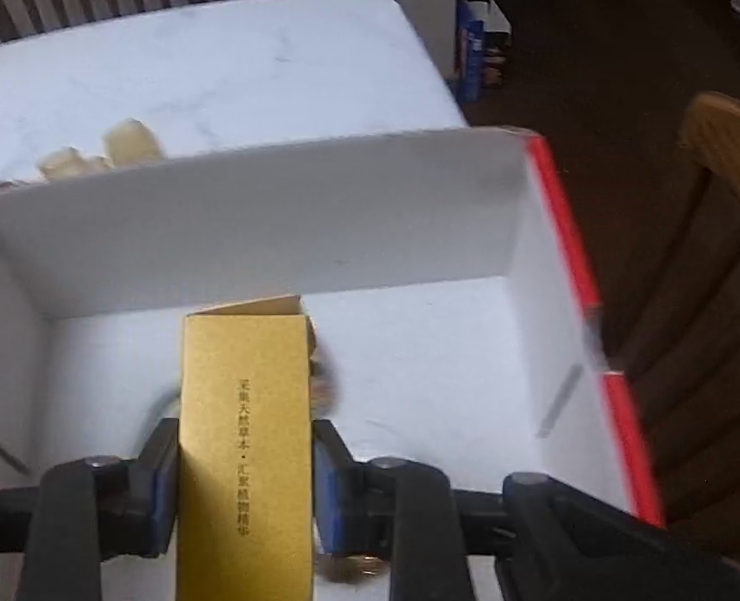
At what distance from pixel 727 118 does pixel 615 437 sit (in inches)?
13.82

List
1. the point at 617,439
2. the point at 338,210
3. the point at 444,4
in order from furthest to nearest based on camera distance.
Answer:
the point at 444,4
the point at 338,210
the point at 617,439

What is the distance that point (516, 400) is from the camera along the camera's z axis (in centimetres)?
32.9

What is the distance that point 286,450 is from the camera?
129mm

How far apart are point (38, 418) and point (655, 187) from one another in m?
1.460

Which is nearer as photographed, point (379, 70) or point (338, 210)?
point (338, 210)

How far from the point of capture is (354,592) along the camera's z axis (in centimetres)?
27.4

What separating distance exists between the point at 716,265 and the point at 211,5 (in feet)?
1.692

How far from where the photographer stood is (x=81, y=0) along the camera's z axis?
108.6cm

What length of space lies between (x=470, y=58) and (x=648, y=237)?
3.446 feet

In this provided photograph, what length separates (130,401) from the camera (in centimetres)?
33.1

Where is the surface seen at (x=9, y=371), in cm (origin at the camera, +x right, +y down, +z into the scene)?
(-18.8, 3.9, 30.1)

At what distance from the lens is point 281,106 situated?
0.462 m

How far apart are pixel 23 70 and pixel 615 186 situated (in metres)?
1.295

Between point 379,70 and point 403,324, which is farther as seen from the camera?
point 379,70

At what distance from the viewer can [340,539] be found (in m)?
0.102

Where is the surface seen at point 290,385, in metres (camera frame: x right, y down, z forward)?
(-0.017, 0.018, 0.136)

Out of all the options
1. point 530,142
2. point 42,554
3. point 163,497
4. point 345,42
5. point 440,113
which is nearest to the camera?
point 42,554

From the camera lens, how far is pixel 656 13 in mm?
1883

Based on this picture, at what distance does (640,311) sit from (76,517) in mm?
668

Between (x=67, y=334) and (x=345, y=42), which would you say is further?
(x=345, y=42)

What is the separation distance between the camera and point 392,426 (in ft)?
1.059

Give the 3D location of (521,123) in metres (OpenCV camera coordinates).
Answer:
(0.392, -0.438, 1.563)
